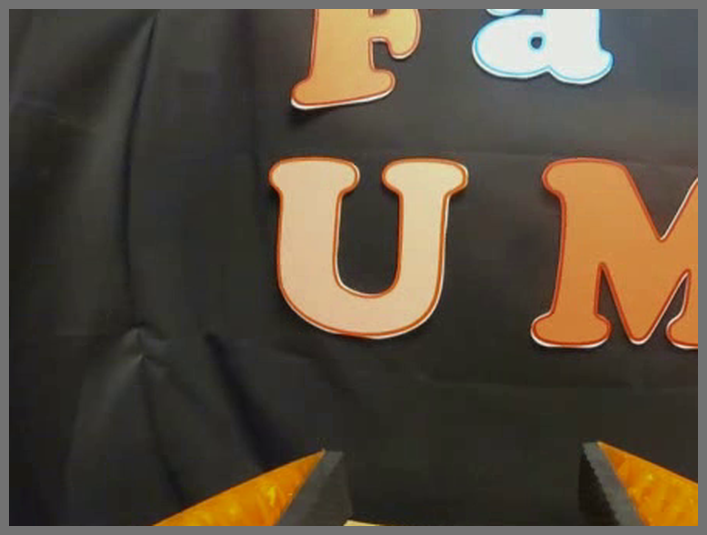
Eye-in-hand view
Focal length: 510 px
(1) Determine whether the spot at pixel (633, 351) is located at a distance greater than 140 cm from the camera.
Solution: no
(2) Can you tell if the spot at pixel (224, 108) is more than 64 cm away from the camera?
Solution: yes
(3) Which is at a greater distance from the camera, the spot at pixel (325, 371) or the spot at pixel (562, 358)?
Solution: The spot at pixel (325, 371), I'd say.
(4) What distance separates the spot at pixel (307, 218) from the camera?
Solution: Roughly 77.2 cm.
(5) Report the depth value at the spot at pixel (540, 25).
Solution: Looks like 67.0 cm.
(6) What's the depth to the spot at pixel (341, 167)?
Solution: Looks like 75.7 cm.
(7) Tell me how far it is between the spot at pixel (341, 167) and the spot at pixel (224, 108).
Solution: Around 28.0 cm.
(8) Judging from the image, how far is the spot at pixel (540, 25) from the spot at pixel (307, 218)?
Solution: roughly 52.3 cm
